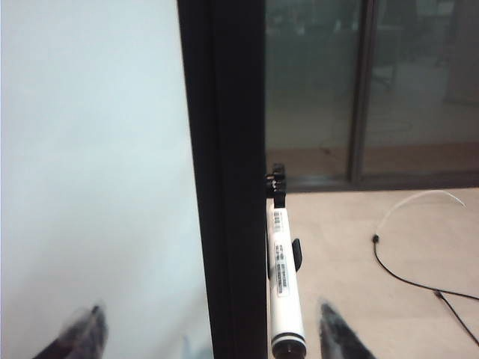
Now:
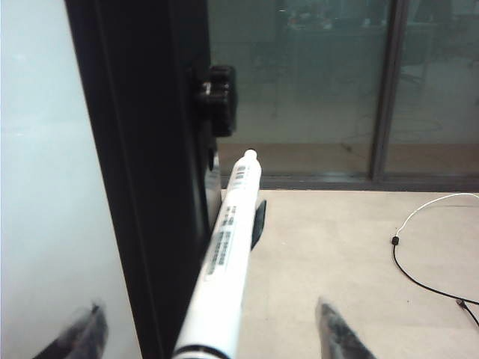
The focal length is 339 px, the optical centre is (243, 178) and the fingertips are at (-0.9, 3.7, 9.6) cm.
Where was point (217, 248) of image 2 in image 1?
[279, 276]
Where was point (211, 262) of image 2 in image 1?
[278, 285]
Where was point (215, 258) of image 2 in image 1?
[280, 282]
